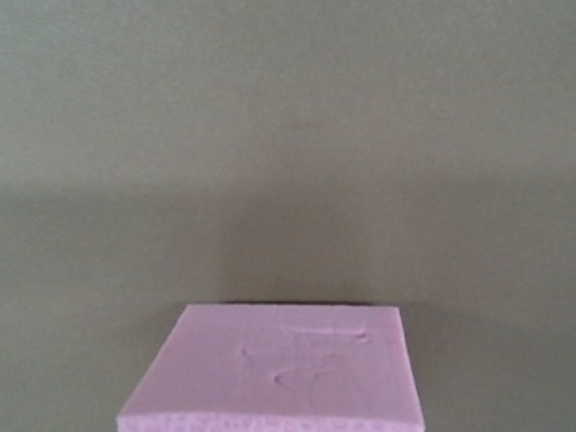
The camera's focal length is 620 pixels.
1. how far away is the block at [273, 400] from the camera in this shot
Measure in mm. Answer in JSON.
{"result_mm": 128}
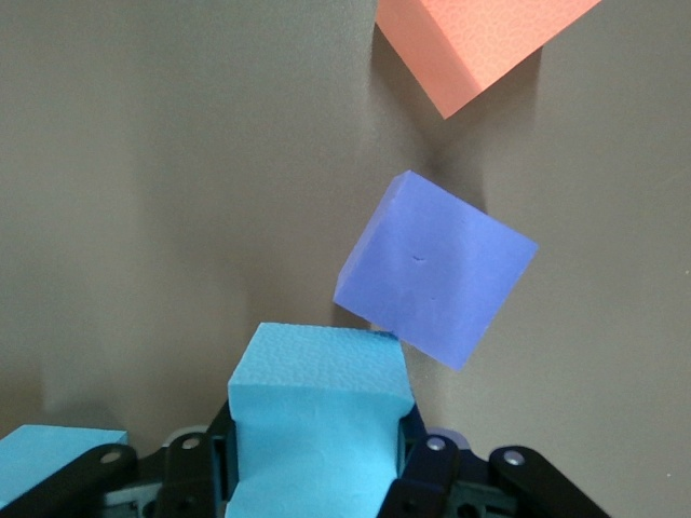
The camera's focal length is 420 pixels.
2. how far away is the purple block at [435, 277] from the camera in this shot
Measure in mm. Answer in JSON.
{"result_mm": 166}
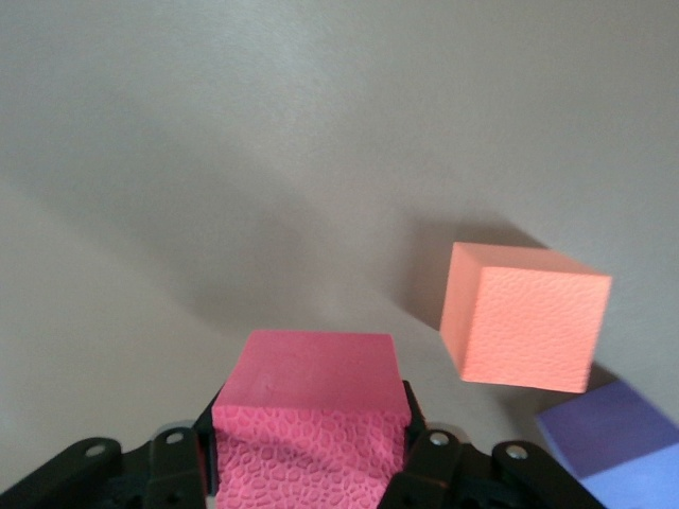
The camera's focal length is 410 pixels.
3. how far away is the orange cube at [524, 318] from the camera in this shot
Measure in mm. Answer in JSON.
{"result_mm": 194}
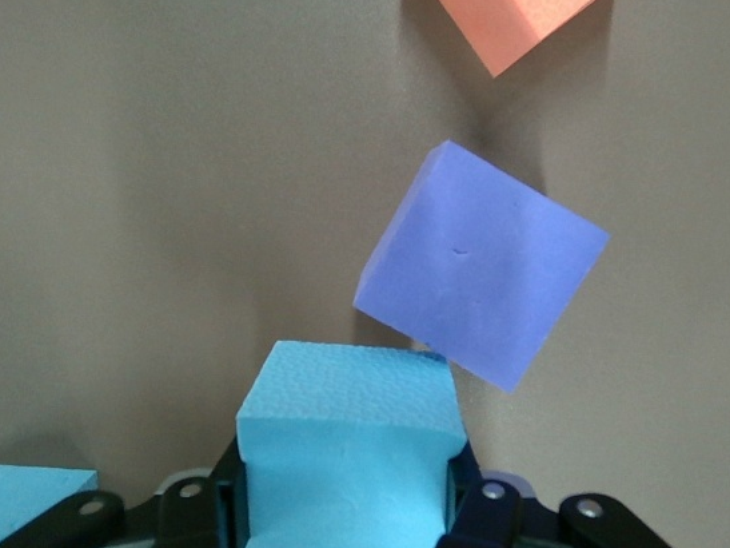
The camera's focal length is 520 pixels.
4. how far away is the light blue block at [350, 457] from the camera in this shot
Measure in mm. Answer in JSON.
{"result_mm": 133}
